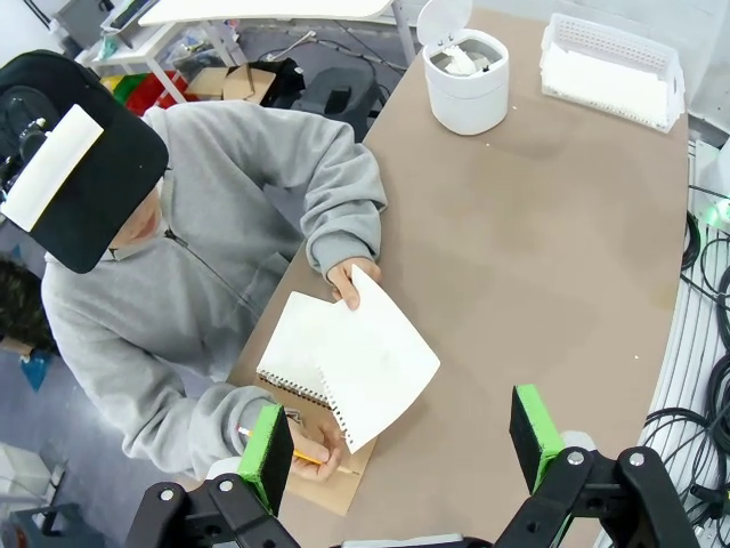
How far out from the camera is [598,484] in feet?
0.274

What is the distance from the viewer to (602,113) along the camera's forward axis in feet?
2.095

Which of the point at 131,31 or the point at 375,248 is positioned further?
the point at 131,31

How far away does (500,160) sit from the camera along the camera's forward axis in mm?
649

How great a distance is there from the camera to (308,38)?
7.566ft

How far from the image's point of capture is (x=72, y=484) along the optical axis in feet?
5.049

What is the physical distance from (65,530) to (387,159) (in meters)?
2.276

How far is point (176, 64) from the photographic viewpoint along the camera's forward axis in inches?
92.65

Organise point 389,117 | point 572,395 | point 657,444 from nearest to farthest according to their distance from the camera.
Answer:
point 572,395, point 657,444, point 389,117

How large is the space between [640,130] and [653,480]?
0.764 m

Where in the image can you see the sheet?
[382,365]

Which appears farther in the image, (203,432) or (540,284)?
(540,284)

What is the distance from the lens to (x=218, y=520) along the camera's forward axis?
3.38 inches

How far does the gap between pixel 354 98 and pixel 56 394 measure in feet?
7.025

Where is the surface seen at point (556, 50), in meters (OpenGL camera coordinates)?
(0.400, 0.476, -0.700)

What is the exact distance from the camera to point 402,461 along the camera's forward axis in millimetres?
511

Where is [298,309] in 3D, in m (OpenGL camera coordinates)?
(-0.101, -0.046, -0.629)

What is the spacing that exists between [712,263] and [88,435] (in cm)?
243.1
